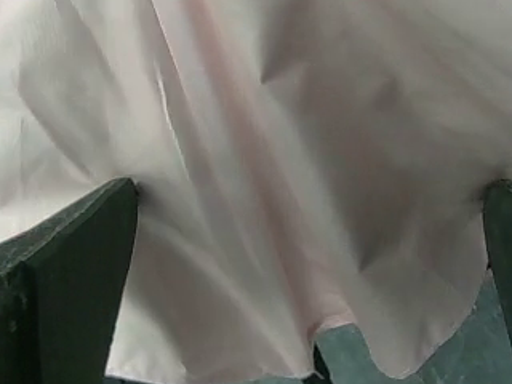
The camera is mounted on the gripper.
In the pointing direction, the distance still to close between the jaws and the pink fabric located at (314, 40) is 10 mm.
